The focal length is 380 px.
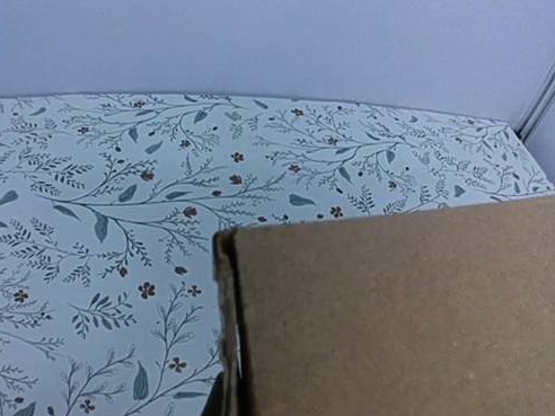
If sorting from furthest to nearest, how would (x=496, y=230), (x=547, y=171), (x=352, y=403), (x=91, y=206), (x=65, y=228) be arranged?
(x=547, y=171)
(x=91, y=206)
(x=65, y=228)
(x=496, y=230)
(x=352, y=403)

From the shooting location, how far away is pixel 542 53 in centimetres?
59.9

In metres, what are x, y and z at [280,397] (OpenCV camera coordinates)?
(0.001, 0.037, 0.070)

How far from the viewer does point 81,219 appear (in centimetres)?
38.0

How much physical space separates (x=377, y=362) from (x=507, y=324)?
3.9cm

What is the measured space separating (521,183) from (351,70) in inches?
14.32

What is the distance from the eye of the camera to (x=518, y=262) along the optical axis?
10.1 cm

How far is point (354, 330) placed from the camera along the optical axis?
0.270 feet

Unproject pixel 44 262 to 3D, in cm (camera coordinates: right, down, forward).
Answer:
(-23.3, 5.7, 33.6)

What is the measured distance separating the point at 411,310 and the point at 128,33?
0.518 meters

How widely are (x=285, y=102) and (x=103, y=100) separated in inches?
11.08

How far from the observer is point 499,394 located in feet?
0.232

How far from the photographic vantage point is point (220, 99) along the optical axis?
56.2cm

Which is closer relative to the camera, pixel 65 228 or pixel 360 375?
pixel 360 375

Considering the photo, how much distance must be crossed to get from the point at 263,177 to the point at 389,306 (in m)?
0.392

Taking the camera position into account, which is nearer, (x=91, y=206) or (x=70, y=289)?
(x=70, y=289)

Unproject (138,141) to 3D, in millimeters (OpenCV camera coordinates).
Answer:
(-180, -86, 471)

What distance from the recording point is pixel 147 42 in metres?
0.481

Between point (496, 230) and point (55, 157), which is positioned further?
point (55, 157)

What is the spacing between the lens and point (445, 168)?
565 millimetres

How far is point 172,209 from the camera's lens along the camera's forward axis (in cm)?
41.5

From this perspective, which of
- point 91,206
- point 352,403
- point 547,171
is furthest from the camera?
point 547,171

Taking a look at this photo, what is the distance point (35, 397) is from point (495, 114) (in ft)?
2.889
